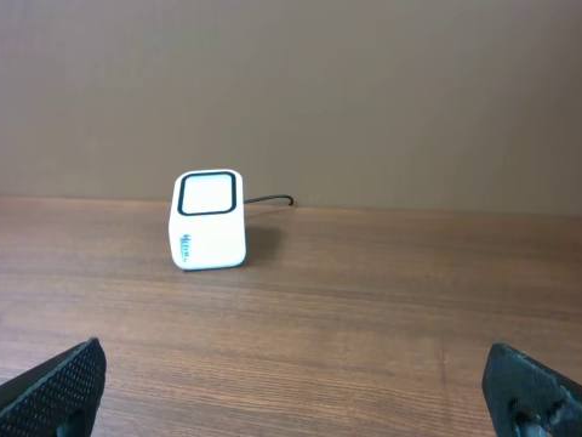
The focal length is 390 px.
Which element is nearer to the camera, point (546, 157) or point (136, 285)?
point (136, 285)

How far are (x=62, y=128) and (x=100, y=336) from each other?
43.5cm

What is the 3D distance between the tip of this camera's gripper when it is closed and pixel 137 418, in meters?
0.262

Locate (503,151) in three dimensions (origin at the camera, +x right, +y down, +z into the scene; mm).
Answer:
(303, -96, 554)

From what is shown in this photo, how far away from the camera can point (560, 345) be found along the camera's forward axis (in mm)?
349

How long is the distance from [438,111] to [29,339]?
55.7cm

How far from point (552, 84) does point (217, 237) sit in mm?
473

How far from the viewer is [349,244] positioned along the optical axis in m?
0.525

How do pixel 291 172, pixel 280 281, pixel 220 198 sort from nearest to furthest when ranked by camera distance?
1. pixel 280 281
2. pixel 220 198
3. pixel 291 172

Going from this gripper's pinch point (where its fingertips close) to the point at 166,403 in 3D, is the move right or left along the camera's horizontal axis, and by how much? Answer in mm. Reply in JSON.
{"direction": "left", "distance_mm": 99}

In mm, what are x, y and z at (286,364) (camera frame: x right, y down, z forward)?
(-4, 127, 341)

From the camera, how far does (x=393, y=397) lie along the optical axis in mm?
306

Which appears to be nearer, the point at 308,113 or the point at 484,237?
the point at 484,237

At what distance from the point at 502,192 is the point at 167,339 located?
503 mm

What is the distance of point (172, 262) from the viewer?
0.501m

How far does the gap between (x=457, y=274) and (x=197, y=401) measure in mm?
314

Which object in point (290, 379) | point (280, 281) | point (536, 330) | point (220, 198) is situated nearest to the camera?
point (290, 379)

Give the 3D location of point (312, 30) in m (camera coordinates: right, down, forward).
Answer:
(0.029, -0.253, 0.529)

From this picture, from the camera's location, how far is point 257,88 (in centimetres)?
57.5

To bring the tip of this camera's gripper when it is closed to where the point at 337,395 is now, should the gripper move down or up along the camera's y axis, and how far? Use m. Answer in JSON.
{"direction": "down", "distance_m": 0.105}

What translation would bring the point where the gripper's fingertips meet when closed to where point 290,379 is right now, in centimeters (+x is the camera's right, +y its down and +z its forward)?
(-0.1, 9.9, 23.1)

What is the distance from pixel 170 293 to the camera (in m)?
0.444

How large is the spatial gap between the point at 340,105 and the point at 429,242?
230 millimetres

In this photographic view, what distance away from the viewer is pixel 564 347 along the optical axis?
13.61 inches

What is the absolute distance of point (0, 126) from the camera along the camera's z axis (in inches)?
26.78

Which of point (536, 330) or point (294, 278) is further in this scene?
point (294, 278)

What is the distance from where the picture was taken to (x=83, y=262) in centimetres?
51.0
